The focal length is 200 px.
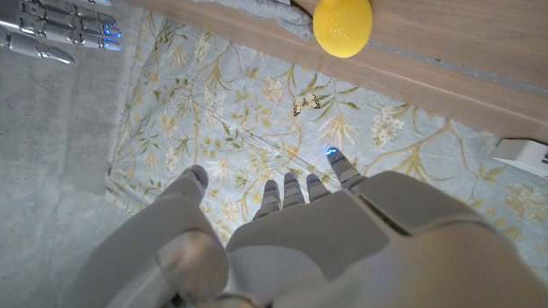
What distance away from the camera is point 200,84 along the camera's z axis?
753 mm

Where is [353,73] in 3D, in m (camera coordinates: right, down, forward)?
(0.189, -0.175, 0.478)

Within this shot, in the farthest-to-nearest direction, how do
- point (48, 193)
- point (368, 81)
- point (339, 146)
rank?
point (48, 193)
point (339, 146)
point (368, 81)

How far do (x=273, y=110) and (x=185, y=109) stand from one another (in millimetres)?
378

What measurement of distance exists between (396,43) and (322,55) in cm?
18.6

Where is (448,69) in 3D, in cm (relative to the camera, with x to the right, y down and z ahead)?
(24.6, -10.9, 28.6)

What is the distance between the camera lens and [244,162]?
69.9 cm

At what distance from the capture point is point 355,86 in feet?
1.846

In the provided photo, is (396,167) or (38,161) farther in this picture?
(38,161)

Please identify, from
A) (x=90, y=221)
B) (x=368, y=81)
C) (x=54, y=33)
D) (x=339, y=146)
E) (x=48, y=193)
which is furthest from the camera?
(x=90, y=221)

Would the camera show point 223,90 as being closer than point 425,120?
No

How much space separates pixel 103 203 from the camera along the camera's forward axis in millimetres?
1048

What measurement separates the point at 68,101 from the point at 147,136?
29.3 cm

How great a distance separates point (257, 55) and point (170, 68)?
15.56 inches

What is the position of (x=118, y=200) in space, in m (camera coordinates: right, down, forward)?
(-0.789, 0.219, 0.973)

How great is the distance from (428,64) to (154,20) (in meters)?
0.982

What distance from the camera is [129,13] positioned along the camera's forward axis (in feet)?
2.742

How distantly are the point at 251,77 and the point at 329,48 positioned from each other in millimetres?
480

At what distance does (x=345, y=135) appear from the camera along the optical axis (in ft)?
1.887

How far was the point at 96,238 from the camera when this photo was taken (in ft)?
3.562

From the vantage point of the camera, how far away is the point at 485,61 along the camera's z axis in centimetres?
23.7

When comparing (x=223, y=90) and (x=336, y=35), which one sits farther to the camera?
(x=223, y=90)

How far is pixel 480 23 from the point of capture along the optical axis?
190 mm
